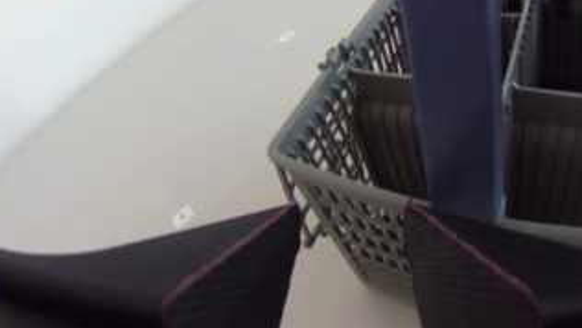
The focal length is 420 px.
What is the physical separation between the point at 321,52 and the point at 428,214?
331 mm

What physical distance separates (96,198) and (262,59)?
224 mm

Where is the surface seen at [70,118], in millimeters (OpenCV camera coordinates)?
(-311, -52, 527)

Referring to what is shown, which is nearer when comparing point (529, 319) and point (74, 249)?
point (529, 319)

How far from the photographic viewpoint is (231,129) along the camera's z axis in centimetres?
37.1

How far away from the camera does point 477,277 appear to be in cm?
6.0

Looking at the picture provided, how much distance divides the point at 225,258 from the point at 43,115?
0.625m

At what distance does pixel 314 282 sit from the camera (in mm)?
244

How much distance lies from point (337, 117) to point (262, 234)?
0.104 m

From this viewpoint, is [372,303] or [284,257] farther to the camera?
[372,303]

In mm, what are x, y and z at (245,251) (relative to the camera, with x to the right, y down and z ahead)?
(-8, 16, 75)

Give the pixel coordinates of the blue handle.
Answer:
(442, 6)

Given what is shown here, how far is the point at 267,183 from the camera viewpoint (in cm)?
31.1

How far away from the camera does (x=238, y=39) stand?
486 mm

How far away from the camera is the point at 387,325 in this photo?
0.688ft

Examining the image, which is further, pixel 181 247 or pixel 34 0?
pixel 34 0

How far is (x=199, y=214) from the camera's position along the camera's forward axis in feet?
1.038

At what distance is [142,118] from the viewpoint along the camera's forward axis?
0.446 m
